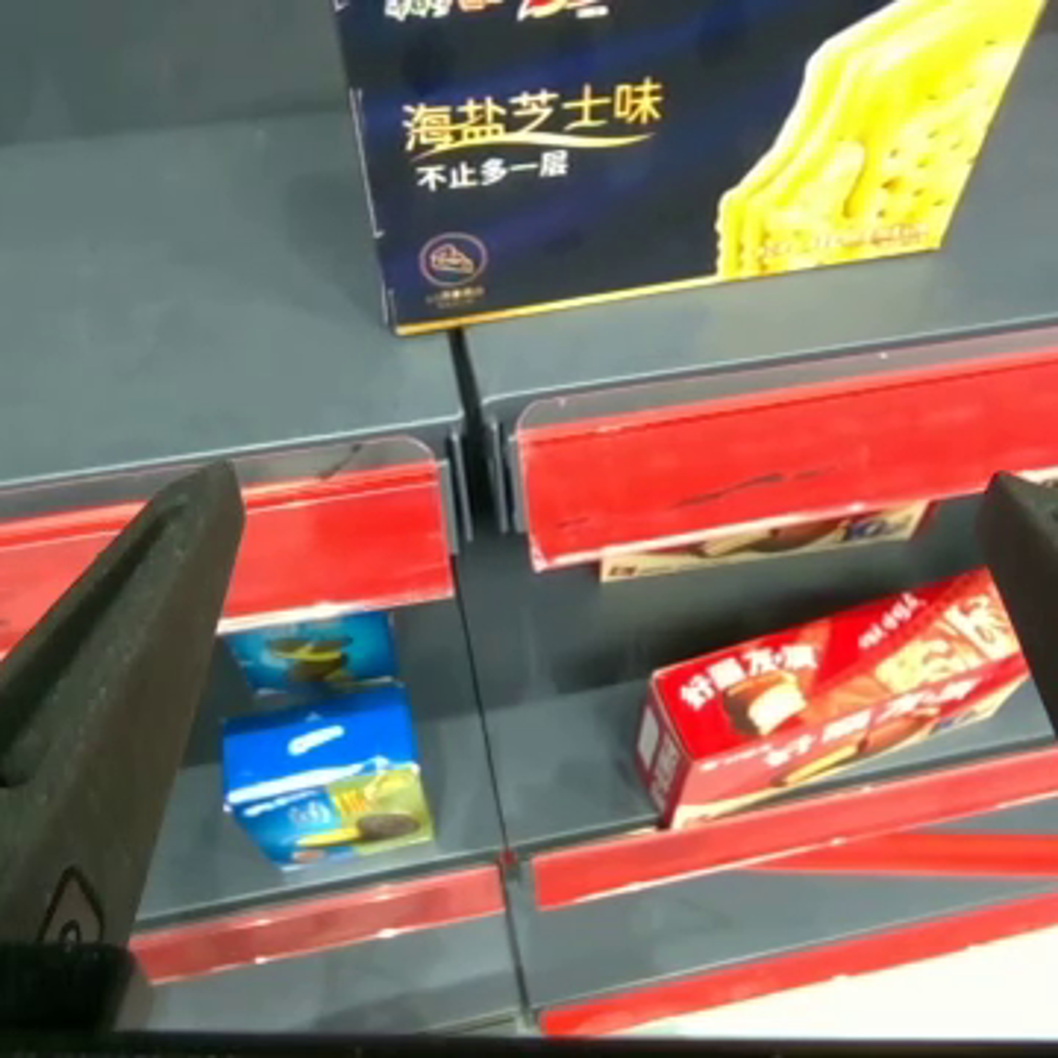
If the robot grabbed at the view's centre and missed the red box located at column 841, row 689, which way should the next attempt move, right or left?
right
Of the left or right border of the picture, which does the red box located at column 841, row 689 sit nearer to?
right
